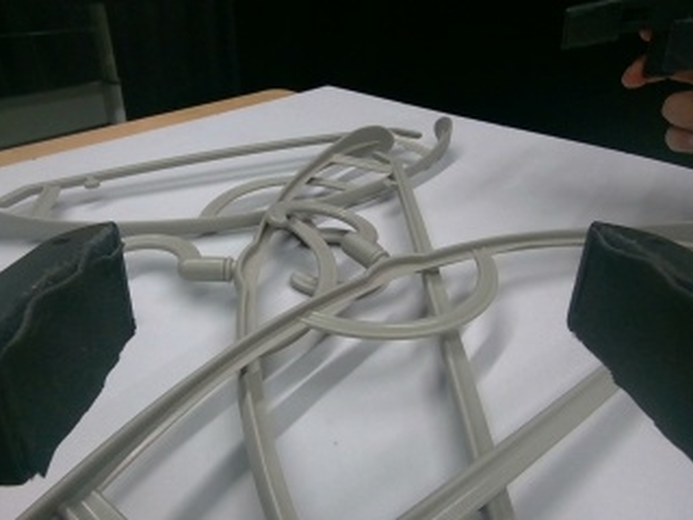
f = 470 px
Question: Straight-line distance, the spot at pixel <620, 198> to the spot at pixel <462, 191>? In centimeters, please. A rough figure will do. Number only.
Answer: 13

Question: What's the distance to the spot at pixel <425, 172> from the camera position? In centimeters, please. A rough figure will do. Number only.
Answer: 41

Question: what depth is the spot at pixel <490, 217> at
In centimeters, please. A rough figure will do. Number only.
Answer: 35

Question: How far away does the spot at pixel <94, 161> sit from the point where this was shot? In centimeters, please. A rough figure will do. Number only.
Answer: 39

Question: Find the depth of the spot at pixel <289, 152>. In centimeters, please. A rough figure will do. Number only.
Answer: 43

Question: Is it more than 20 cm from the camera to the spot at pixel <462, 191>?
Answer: Yes

